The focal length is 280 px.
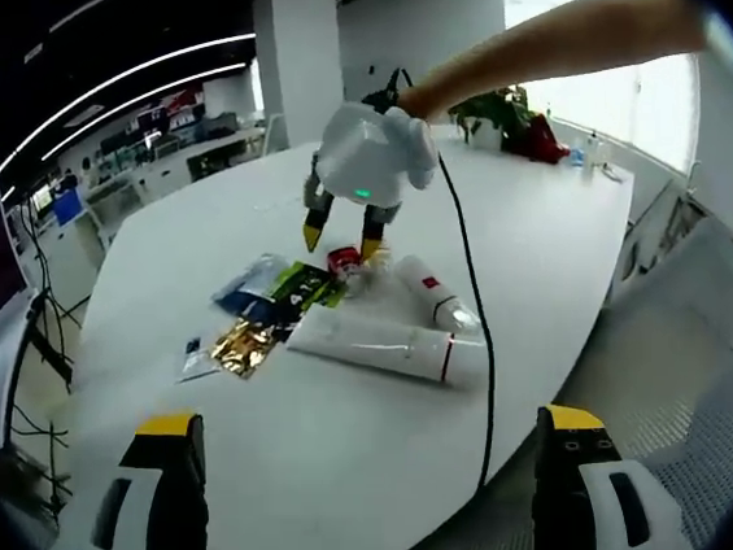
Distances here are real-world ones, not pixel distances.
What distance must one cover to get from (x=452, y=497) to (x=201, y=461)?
16.8cm

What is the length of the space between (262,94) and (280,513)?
11.682 feet

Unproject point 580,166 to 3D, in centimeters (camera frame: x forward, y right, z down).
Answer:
(85.9, 94.0, -49.1)

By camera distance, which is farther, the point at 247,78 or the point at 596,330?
the point at 247,78

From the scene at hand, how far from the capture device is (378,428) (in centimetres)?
19.4

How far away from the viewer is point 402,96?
0.213 m

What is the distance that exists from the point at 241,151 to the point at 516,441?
12.132ft

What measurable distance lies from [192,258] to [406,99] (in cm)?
42.8

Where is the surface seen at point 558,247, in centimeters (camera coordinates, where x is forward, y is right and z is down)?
(37.5, 32.1, -5.0)

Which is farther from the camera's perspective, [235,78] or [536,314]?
[235,78]

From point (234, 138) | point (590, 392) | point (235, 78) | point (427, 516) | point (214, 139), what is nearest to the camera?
point (427, 516)

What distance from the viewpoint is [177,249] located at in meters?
0.460

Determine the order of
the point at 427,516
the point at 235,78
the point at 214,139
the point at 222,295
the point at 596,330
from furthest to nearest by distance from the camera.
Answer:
the point at 235,78, the point at 214,139, the point at 222,295, the point at 596,330, the point at 427,516

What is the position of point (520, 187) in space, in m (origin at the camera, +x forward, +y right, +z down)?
(0.590, 0.390, -0.226)

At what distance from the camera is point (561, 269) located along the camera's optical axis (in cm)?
33.0

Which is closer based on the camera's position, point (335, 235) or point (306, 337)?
point (306, 337)

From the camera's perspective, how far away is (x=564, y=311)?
267 mm

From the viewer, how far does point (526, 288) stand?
30.6 centimetres

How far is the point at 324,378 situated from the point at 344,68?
159.85 inches

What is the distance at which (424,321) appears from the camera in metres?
0.280

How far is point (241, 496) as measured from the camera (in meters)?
0.144

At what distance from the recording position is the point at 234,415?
20.3cm

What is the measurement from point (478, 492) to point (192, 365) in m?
0.301
